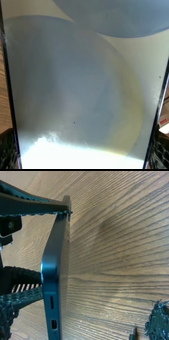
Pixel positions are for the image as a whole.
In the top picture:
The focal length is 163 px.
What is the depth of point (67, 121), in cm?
8.2
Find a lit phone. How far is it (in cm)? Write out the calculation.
Location: (86, 75)
Endpoints: (7, 79), (168, 79)
Apparent span = 168 - 7 = 161 px
Actual span ~ 7.4 cm
Depth = focal length * actual span / apparent span = 163 * 7.4 / 161 = 7.5 cm
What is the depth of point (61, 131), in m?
0.084
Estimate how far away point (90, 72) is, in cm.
7.3
